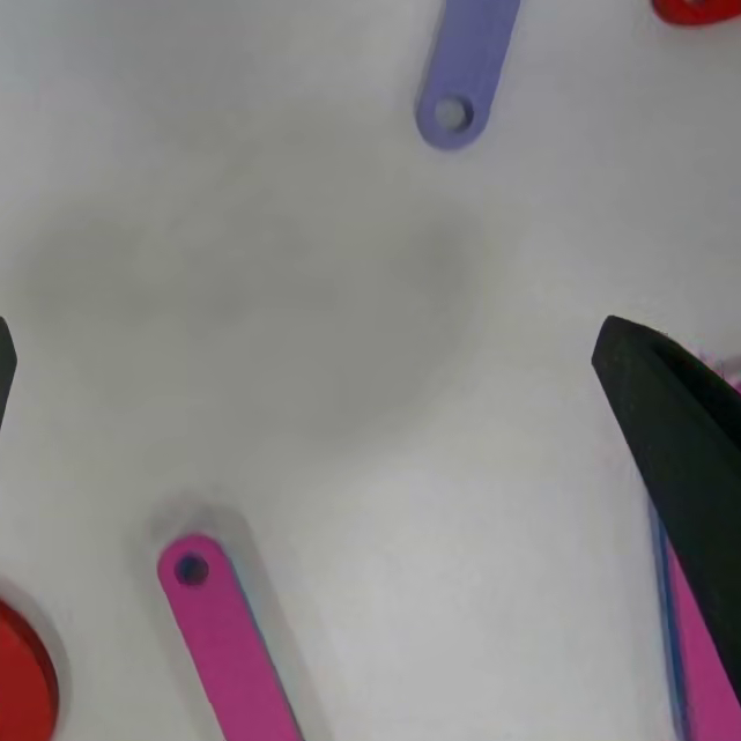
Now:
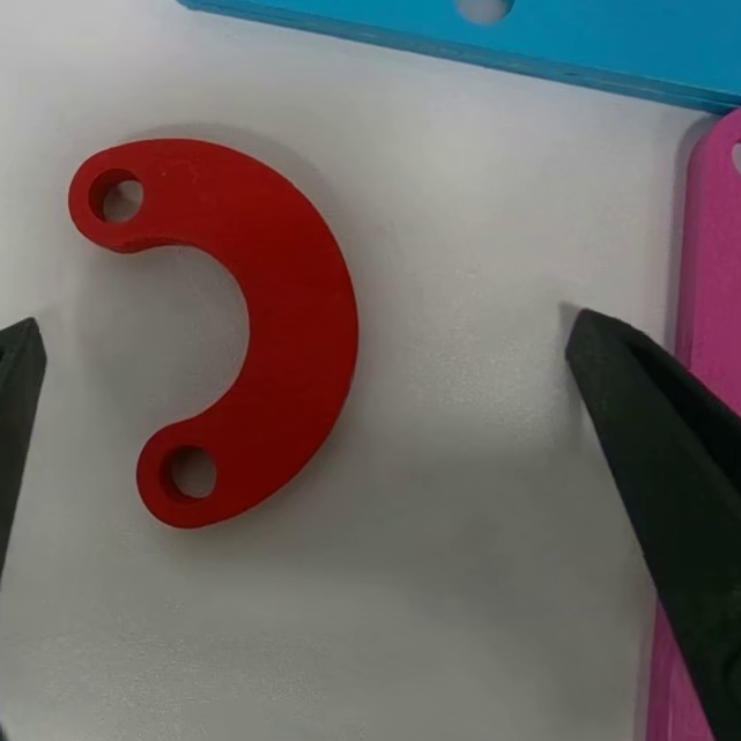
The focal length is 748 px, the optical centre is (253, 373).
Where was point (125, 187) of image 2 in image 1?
out of view
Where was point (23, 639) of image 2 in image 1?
[531, 80]
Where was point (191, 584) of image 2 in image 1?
[653, 75]
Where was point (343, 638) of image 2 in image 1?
[736, 135]
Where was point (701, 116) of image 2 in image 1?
out of view
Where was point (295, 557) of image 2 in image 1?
[725, 77]
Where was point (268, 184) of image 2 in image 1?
out of view
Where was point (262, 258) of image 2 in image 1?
out of view
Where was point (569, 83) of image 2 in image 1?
out of view
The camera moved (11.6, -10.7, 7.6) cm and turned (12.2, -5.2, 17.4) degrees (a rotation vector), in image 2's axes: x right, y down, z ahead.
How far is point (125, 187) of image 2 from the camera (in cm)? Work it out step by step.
Same point in image 1: out of view, so can't triangulate
Depth ≈ 14.0 cm
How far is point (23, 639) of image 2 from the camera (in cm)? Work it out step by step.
Same point in image 1: (531, 80)
Lens distortion: small
Corrected for the turn = (531, 80) rotated by (-12.2, 5.2, -17.4) degrees = (513, 168)
Parallax in x = 513 - 23 = 490 px
Pixels from centre = 513 - 253 = 260 px
Depth = (focal length × move right - pixels from centre × move ahead) / parallax = (748 × 11.6 - 260 × 7.6) / 490 = (8676.8 - 1976) / 490 = 6700.8 / 490 = 13.7 cm
